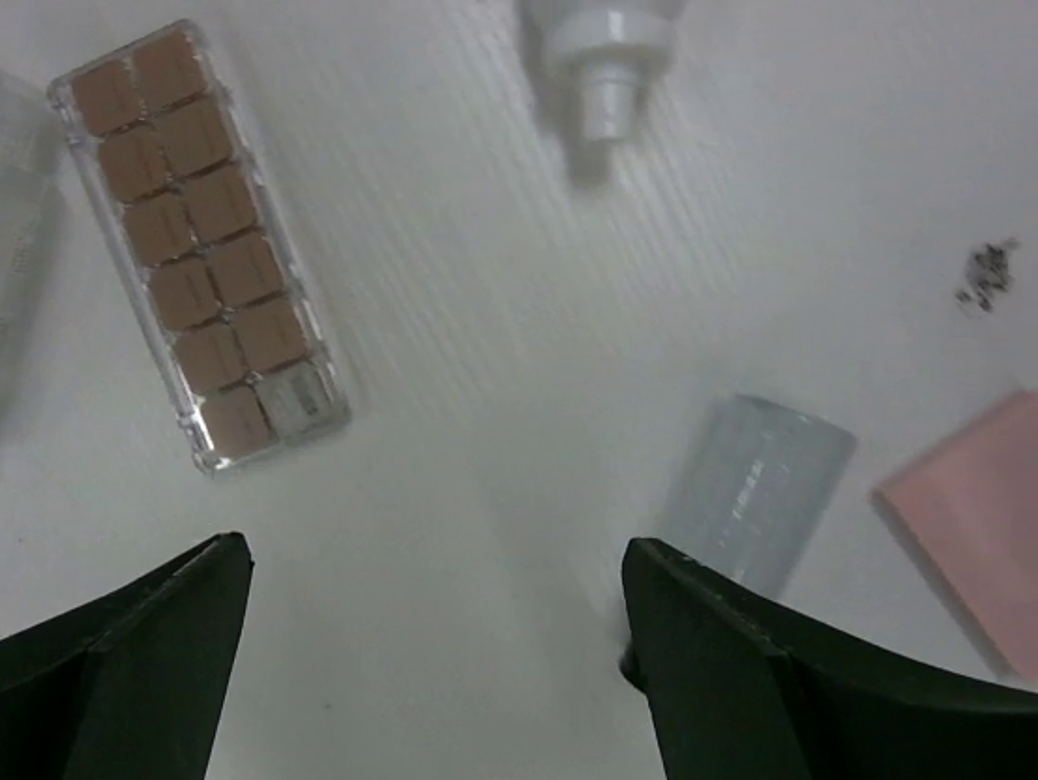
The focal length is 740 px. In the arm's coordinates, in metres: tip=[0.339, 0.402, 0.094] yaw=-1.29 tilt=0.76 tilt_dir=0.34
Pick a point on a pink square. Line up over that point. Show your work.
Pink square: at (965, 497)
Where the gripper would land: (452, 485)
Gap right in the image ~ 0.154 m
Gap up in the image ~ -0.003 m
Image right, in the arm's axes = (cos(yaw), sin(yaw)) = (cos(-1.29), sin(-1.29)) = (0.277, -0.961)
Image up, in the arm's axes = (-sin(yaw), cos(yaw)) = (0.961, 0.277)
Move = gap right * image right + gap up * image up = 0.154 * (0.277, -0.961) + (-0.003) * (0.961, 0.277) = (0.040, -0.149) m
New position = tip + move = (0.339, 0.402) + (0.040, -0.149) = (0.379, 0.253) m
Length of the move = sqrt(0.040**2 + (-0.149)**2) = 0.154 m
Lined up before moving (within 0.02 m)? 0.154 >= 0.02, so no
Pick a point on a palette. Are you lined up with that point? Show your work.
Palette: at (162, 139)
Where the gripper would land: (452, 485)
Gap right in the image ~ -0.086 m
Gap up in the image ~ 0.107 m
Image right, in the arm's axes = (cos(yaw), sin(yaw)) = (cos(-1.29), sin(-1.29)) = (0.277, -0.961)
Image up, in the arm's axes = (-sin(yaw), cos(yaw)) = (0.961, 0.277)
Move = gap right * image right + gap up * image up = -0.086 * (0.277, -0.961) + 0.107 * (0.961, 0.277) = (0.079, 0.112) m
New position = tip + move = (0.339, 0.402) + (0.079, 0.112) = (0.418, 0.514) m
Length of the move = sqrt(0.079**2 + 0.112**2) = 0.137 m
Lined up (within 0.02 m)? 0.137 >= 0.02, so no
